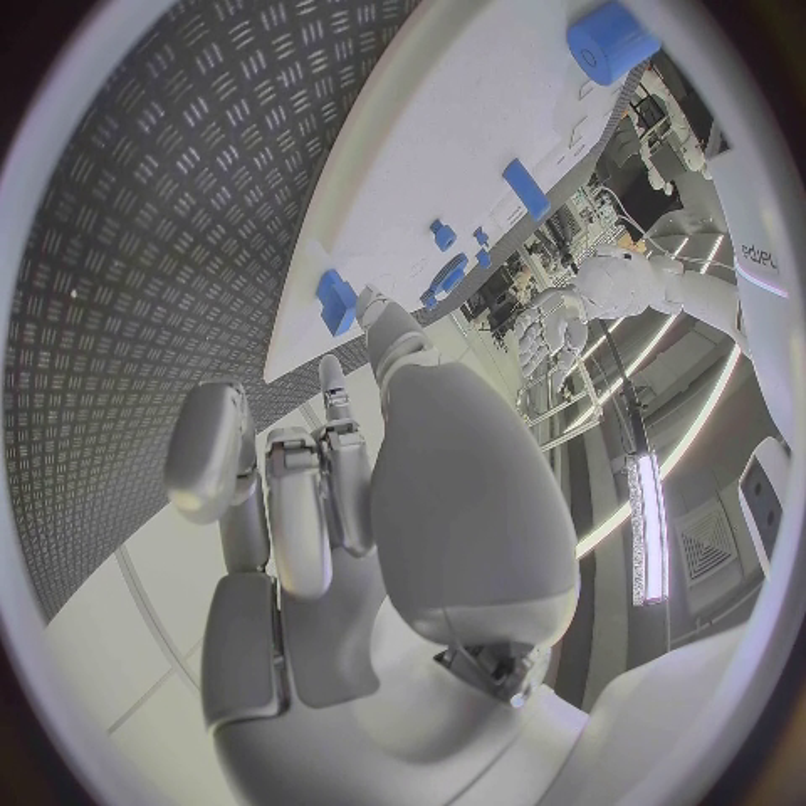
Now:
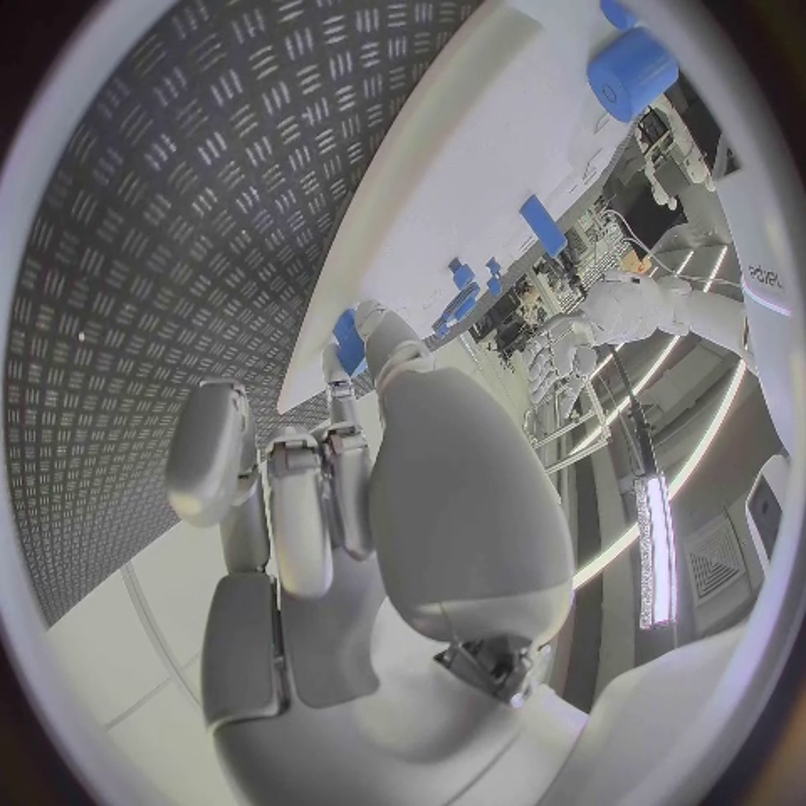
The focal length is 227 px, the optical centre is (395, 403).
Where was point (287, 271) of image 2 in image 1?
[267, 228]
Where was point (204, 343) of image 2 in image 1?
[187, 301]
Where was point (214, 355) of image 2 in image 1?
[197, 315]
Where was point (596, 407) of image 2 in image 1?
[589, 387]
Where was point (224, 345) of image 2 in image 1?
[207, 304]
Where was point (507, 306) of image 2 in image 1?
[500, 285]
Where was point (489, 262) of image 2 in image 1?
[476, 232]
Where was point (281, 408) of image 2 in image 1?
[267, 378]
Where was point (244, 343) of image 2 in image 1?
[226, 303]
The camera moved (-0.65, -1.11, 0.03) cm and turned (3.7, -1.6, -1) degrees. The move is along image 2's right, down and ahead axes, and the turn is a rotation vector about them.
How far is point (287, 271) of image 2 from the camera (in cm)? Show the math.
Same point in image 1: (267, 228)
Lens distortion: too large to triangulate
Depth ≈ 7.7 cm
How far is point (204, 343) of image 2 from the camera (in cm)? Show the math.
Same point in image 1: (187, 301)
Lens distortion: too large to triangulate
Depth ≈ 7.0 cm
